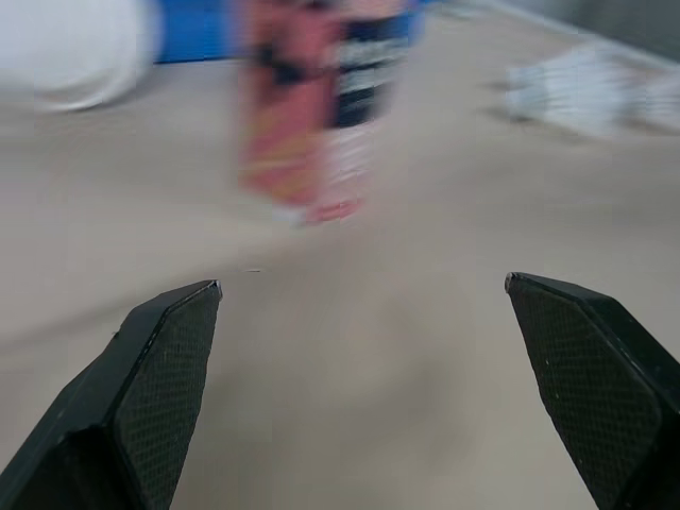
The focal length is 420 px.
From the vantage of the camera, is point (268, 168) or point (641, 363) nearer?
point (641, 363)

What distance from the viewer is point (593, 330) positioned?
7.0 cm

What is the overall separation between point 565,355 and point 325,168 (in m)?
0.14

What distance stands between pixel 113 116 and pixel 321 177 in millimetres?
174

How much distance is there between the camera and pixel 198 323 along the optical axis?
8.7 centimetres

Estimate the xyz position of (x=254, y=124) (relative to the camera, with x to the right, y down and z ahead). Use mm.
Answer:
(-42, -62, 200)

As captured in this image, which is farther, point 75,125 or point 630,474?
point 75,125

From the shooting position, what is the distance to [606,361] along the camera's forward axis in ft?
0.22

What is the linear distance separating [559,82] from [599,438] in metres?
0.41

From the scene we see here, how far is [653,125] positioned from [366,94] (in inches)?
14.59

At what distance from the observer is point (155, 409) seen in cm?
6.7

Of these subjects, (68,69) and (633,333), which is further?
(68,69)

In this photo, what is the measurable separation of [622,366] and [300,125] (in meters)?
0.15

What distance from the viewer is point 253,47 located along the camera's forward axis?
0.17 m

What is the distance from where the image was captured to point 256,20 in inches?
6.54

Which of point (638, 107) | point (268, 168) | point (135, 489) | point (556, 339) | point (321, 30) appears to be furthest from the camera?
point (638, 107)

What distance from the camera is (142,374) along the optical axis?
0.06 m

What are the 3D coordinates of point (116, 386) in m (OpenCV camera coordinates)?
(-0.033, 0.019, 0.061)

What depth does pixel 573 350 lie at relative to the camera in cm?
7.6

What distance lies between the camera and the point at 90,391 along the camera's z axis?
0.06 metres

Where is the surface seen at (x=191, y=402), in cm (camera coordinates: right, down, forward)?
(-2.9, 2.9, 8.2)

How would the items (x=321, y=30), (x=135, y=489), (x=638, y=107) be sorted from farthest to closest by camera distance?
(x=638, y=107) > (x=321, y=30) > (x=135, y=489)
